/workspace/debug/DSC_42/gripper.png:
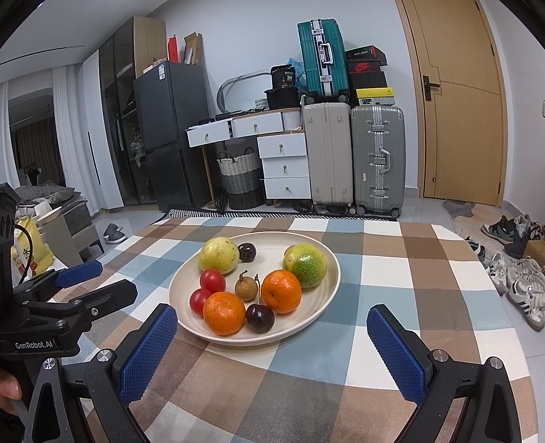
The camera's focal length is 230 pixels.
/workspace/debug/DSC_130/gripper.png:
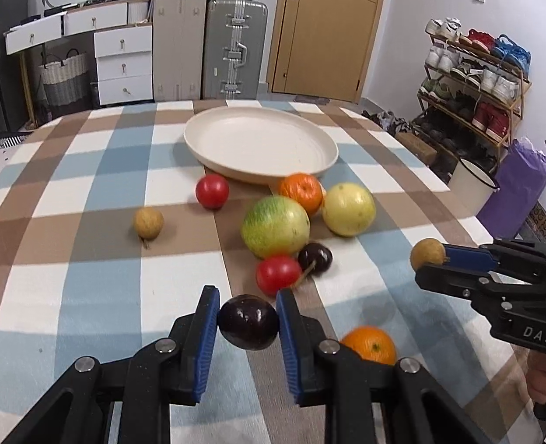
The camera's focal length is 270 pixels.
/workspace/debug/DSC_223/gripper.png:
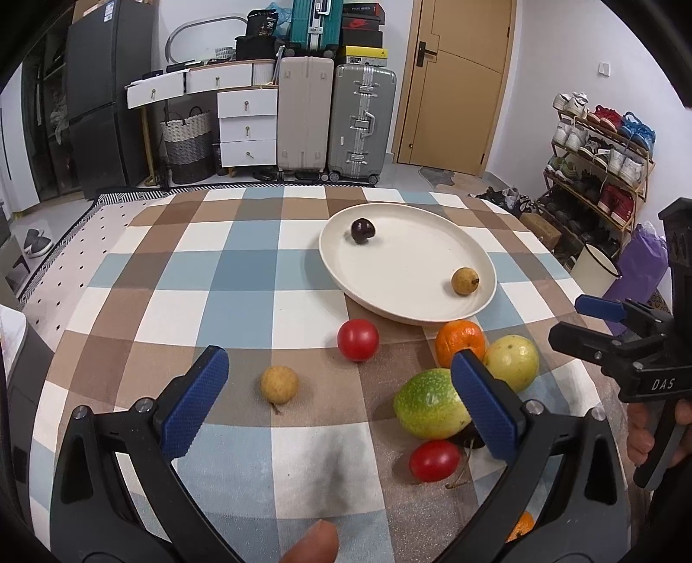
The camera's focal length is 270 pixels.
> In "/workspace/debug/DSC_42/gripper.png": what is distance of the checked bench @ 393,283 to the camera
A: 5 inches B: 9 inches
B
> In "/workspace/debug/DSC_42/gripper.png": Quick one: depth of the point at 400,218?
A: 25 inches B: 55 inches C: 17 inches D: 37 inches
B
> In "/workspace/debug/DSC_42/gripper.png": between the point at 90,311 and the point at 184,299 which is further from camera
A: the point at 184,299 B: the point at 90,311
A
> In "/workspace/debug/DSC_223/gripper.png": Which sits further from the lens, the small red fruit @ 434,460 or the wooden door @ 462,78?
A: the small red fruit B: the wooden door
B
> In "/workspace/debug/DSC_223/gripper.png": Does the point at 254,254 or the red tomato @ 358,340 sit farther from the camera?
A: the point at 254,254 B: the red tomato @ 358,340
A
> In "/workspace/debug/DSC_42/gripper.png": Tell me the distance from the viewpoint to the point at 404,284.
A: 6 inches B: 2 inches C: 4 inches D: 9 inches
D
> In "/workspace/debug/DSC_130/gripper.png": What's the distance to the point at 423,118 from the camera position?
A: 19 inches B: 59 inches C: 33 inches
B
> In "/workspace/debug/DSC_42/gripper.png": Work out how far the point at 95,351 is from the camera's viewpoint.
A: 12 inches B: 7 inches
B
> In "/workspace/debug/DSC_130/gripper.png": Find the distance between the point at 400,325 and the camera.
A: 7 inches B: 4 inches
A
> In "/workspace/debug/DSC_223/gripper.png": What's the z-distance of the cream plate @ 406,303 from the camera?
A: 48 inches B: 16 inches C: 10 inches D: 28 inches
C
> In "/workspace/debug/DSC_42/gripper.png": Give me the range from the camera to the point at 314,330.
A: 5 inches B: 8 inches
B
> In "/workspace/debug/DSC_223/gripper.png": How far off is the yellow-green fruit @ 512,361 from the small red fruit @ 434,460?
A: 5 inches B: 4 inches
B
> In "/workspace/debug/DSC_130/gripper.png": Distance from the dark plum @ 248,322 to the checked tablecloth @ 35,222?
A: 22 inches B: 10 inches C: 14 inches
B
